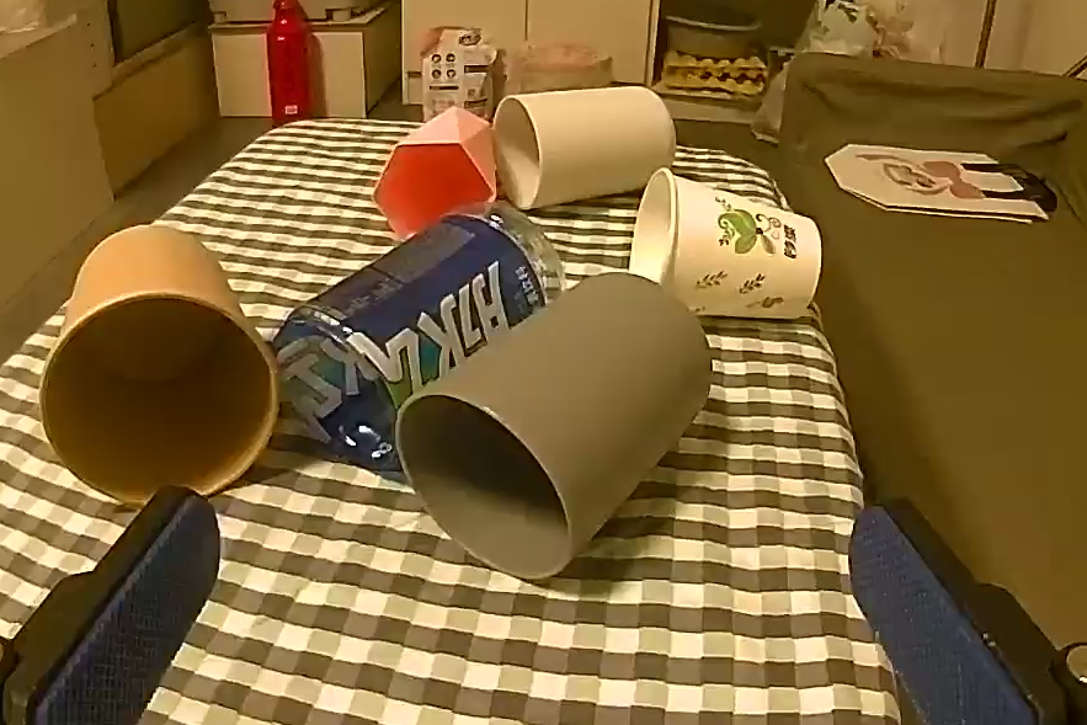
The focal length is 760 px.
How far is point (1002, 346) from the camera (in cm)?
70.7
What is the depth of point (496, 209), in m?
0.32
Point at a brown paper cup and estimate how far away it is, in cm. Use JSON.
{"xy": [158, 385], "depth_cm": 30.6}
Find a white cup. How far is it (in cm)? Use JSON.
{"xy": [725, 252], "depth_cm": 34.1}
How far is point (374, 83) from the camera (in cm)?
210.5
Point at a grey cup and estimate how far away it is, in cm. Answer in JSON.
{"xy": [569, 447], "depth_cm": 21.2}
